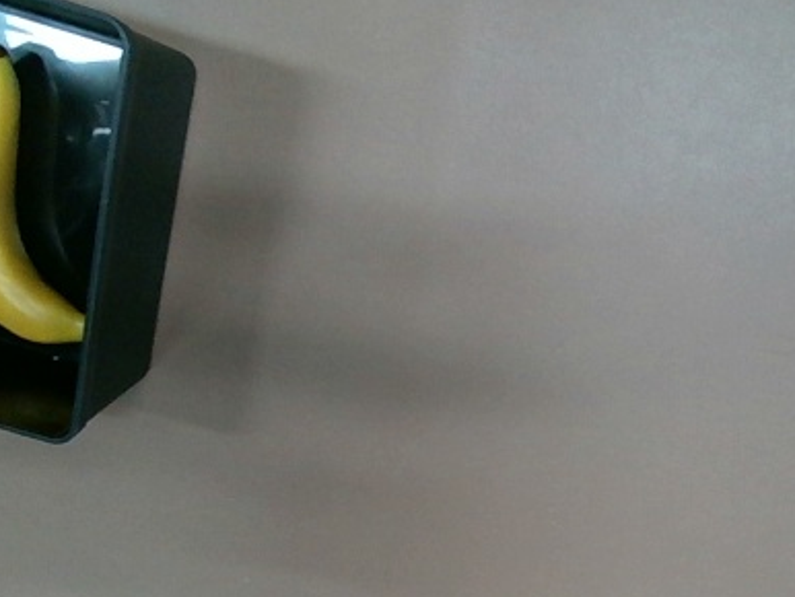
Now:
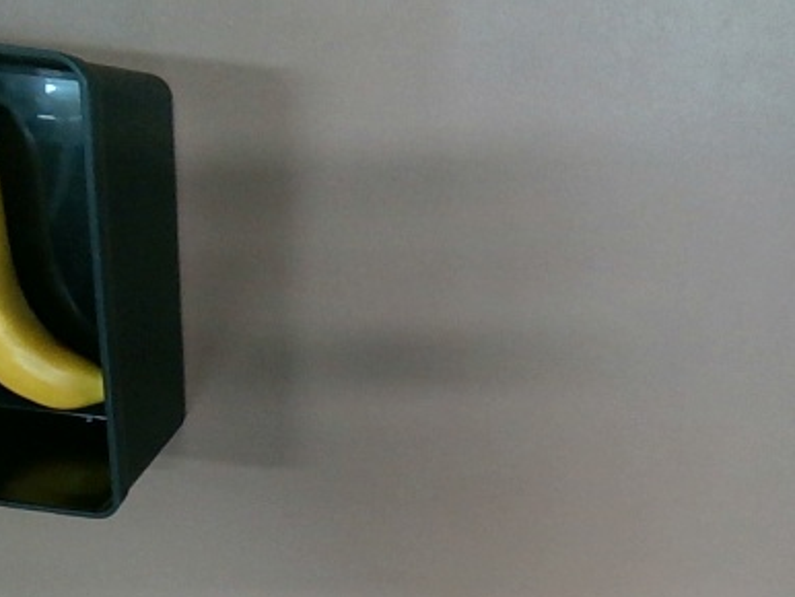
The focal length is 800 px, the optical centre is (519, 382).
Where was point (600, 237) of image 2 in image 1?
[558, 269]
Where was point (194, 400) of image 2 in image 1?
[159, 358]
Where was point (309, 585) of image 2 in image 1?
[234, 551]
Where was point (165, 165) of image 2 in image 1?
[178, 135]
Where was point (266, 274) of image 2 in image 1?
[250, 251]
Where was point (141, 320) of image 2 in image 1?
[128, 268]
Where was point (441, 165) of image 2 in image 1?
[428, 181]
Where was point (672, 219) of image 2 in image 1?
[623, 263]
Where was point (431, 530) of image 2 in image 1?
[360, 515]
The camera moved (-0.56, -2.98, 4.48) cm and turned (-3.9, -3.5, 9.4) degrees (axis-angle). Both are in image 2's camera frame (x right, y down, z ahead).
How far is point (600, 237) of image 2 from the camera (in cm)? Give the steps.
In image 1: (558, 269)
Lens distortion: small
Corrected for the turn = (558, 269) rotated by (3.9, 3.5, -9.4) degrees = (584, 203)
Shift in y = 203 - 237 = -34 px
Pixels from centre = 203 - 382 = -179 px
Depth = (focal length · move down - pixels from centre · move ahead) / shift = (800 · (-2.98) - (-179) · 4.48) / (-34) = (-2384 - (-801.92)) / (-34) = -1582.08 / (-34) = 46.5 cm
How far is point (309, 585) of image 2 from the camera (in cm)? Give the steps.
In image 1: (234, 551)
Lens distortion: small
Corrected for the turn = (234, 551) rotated by (3.9, 3.5, -9.4) degrees = (317, 531)
Shift in y = 531 - 585 = -54 px
Pixels from centre = 531 - 382 = 149 px
Depth = (focal length · move down - pixels from centre · move ahead) / shift = (800 · (-2.98) - 149 · 4.48) / (-54) = (-2384 - 667.52) / (-54) = -3051.52 / (-54) = 56.5 cm
